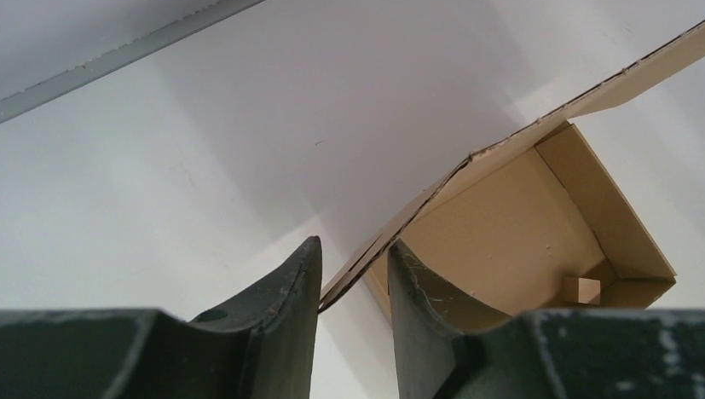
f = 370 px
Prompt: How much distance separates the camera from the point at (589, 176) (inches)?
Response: 14.9 in

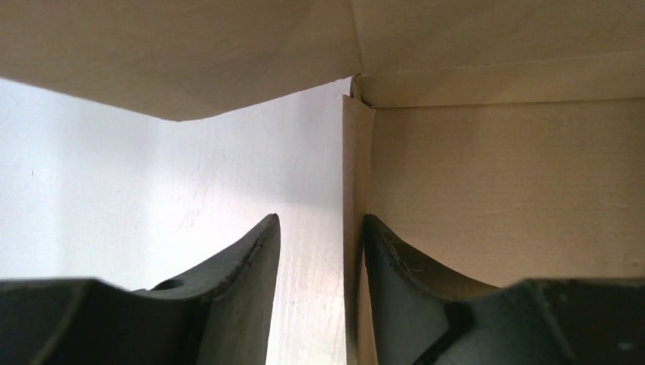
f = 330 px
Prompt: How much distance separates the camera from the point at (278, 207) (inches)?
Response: 7.5 in

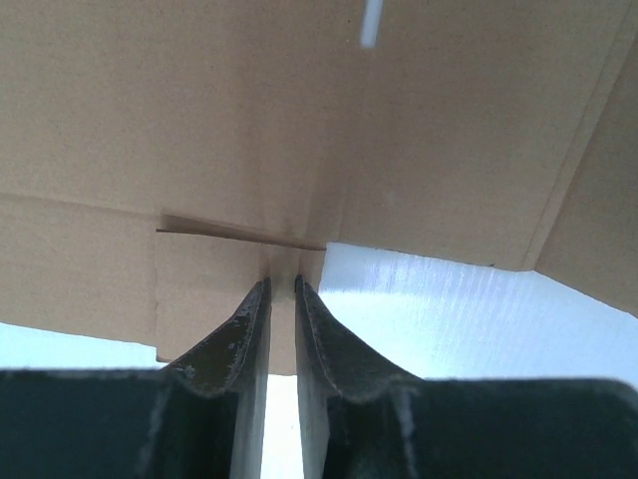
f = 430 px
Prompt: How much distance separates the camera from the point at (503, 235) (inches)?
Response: 5.5 in

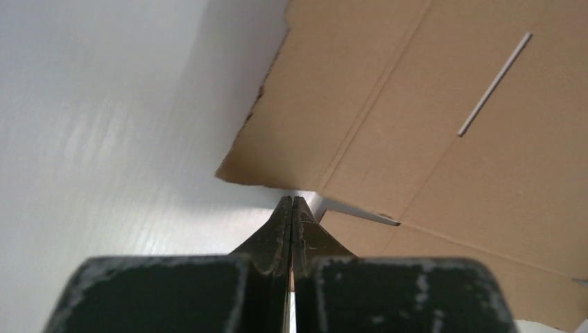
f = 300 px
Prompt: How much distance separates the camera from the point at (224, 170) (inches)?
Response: 5.5 in

